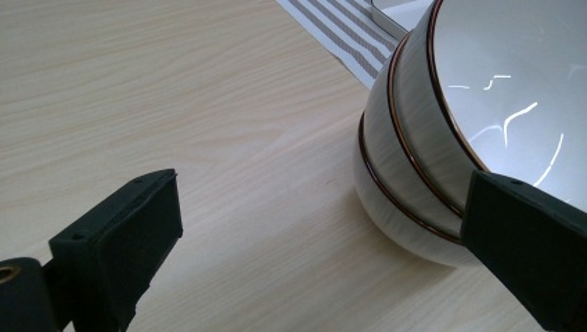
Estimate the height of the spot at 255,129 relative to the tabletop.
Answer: 0.0 cm.
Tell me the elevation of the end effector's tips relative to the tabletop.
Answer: 8.8 cm.
